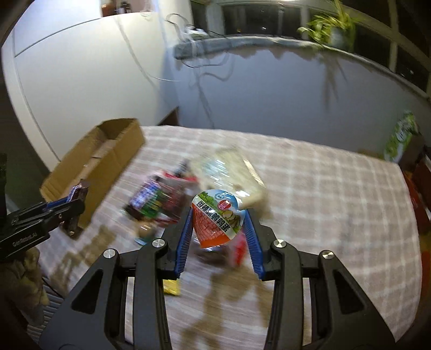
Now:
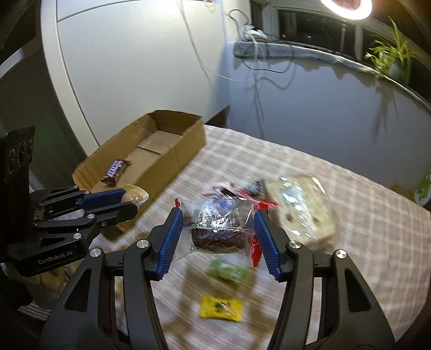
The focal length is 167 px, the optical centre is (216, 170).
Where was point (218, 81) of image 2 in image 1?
[162, 85]
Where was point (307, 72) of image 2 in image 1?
[246, 59]
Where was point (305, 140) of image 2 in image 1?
[255, 125]
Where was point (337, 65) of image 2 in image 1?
[274, 46]
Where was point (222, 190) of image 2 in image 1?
[155, 177]
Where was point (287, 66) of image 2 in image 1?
[225, 57]
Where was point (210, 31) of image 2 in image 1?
[149, 39]
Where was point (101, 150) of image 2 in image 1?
[61, 164]
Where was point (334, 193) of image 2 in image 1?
[267, 161]
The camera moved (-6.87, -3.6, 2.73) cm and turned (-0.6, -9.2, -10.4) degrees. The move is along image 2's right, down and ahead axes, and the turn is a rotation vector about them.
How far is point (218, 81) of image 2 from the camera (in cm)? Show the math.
In image 1: (162, 85)
Lens distortion: too large to triangulate
Depth by eye ≈ 64.2 cm
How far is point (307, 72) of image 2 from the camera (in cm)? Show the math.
In image 1: (246, 59)
Lens distortion: too large to triangulate
Depth by eye ≈ 47.9 cm
